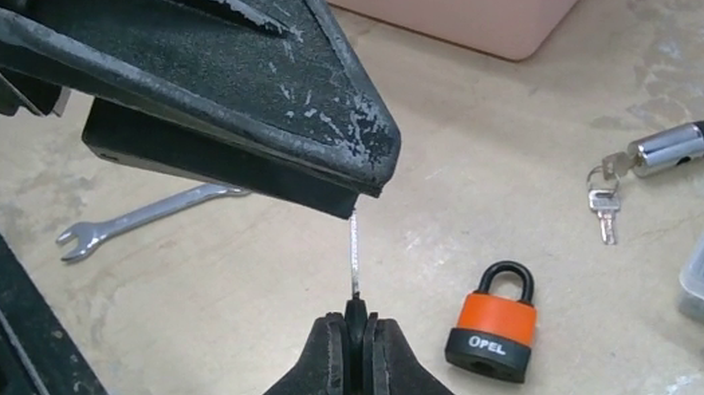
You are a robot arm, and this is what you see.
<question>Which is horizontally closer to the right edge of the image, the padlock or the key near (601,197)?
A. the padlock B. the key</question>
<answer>B.</answer>
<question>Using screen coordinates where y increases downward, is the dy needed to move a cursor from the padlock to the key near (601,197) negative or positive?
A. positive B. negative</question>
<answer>B.</answer>
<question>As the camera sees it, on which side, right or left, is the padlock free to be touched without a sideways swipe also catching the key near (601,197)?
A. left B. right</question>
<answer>A.</answer>
